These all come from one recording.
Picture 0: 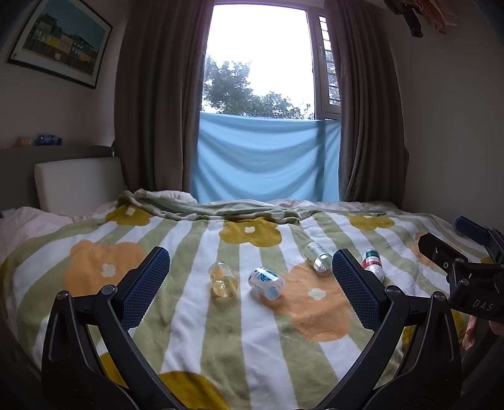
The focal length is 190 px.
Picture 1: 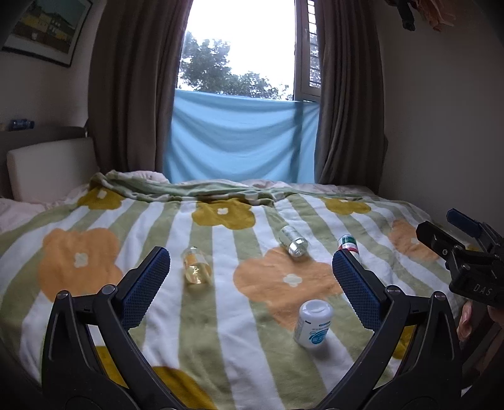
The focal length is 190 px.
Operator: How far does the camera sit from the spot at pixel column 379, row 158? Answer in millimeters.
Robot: Estimated at 1239mm.
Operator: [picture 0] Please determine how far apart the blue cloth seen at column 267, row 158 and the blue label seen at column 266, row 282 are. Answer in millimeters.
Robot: Around 1007mm.
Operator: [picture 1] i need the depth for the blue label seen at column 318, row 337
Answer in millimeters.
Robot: Roughly 250mm.
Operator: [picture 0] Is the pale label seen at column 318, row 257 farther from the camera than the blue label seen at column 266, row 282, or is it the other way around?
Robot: It would be the pale label.
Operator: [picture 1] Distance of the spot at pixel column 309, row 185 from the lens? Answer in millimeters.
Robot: I'd estimate 1202mm.
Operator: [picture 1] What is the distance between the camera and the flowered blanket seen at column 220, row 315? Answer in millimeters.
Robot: Somewhere near 324mm.
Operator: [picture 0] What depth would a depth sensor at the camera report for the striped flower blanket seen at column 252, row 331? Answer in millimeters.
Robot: 308mm.
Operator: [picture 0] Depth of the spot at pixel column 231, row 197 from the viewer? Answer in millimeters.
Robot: Approximately 1330mm.
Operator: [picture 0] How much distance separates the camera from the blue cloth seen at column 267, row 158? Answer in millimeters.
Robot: Close to 1301mm.
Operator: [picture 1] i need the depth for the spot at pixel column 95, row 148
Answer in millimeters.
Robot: 877mm or so.
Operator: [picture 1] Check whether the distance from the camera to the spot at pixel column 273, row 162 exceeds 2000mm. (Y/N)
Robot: N.
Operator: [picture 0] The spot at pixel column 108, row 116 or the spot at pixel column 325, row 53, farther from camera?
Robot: The farther one is the spot at pixel column 325, row 53.
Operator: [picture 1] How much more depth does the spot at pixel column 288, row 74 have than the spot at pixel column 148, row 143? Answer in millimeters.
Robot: Depth difference is 243mm.
